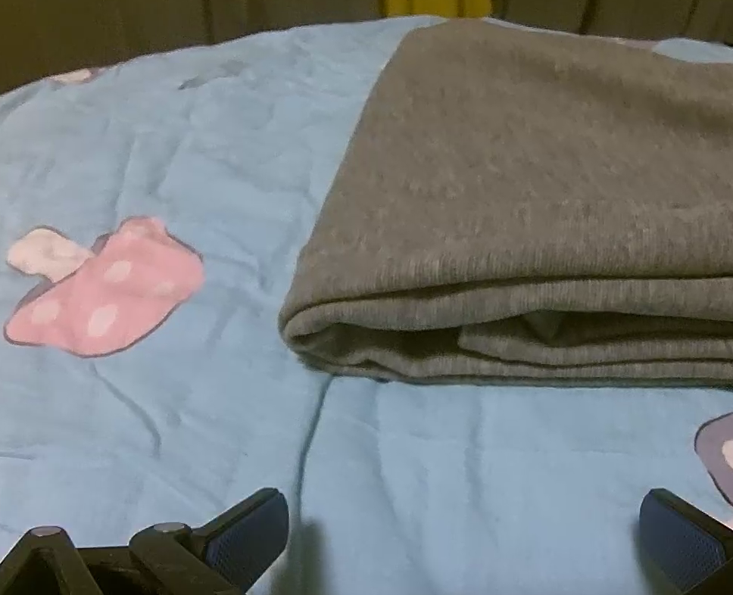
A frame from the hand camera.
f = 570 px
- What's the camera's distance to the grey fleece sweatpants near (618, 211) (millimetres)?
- Approximately 185 mm
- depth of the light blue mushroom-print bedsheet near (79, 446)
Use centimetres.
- Approximately 20.6 cm
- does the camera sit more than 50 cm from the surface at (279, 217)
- No
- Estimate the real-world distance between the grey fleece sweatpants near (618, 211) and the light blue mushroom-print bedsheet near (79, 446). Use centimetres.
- Approximately 22.5 cm
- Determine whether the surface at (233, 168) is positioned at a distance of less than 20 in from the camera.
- Yes
